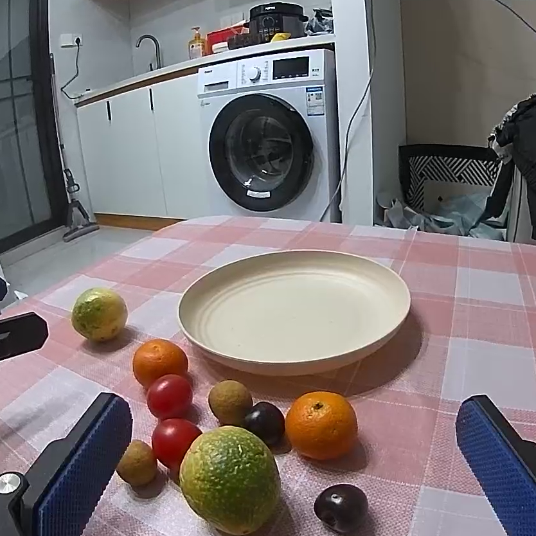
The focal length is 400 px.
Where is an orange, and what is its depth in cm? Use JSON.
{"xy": [322, 424], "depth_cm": 20.0}
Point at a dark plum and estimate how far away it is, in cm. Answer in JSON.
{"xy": [340, 508], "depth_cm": 16.1}
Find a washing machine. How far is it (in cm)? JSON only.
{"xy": [267, 139], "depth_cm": 165.2}
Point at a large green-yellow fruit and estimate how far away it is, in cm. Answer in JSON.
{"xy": [229, 478], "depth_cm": 15.5}
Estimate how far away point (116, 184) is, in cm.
225.0
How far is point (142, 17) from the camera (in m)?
2.169
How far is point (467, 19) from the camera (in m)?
1.420
